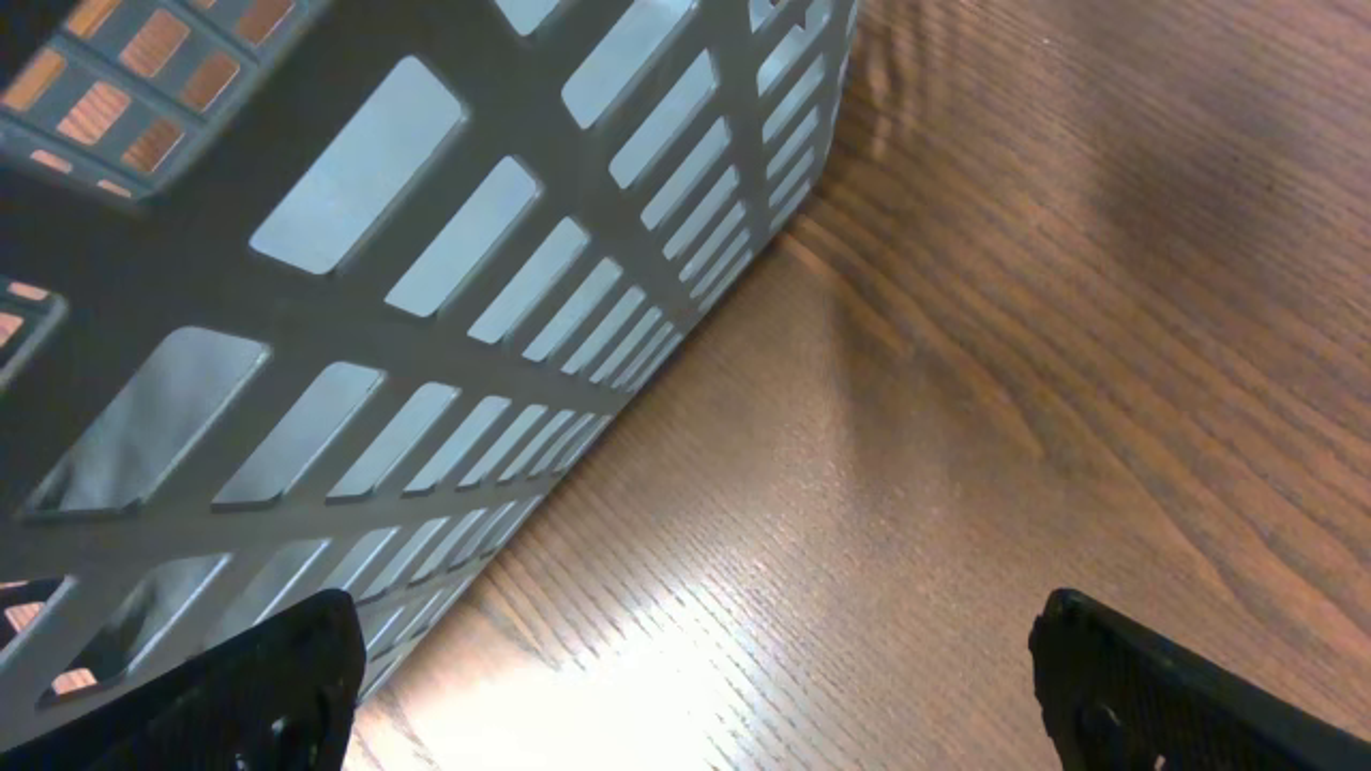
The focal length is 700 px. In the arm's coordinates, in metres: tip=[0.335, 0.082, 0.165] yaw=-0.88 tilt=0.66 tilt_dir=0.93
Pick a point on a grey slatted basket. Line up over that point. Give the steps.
Grey slatted basket: pixel (412, 238)
Where the gripper would land: (768, 559)
Offset right in the image ≈ -0.030 m
Offset up in the image ≈ 0.049 m
Image right, in the arm's axes = (cos(yaw), sin(yaw)) = (cos(-0.88), sin(-0.88)) = (0.637, -0.771)
Image up, in the arm's axes = (-sin(yaw), cos(yaw)) = (0.771, 0.637)
Move = offset right × image right + offset up × image up = -0.030 × (0.637, -0.771) + 0.049 × (0.771, 0.637) = (0.019, 0.054) m
Target = tip + move = (0.335, 0.082) + (0.019, 0.054) = (0.354, 0.136) m
Length of the move = √(0.019² + 0.054²) = 0.057 m
Already lined up (within 0.02 m)? 0.057 ≥ 0.02, so no
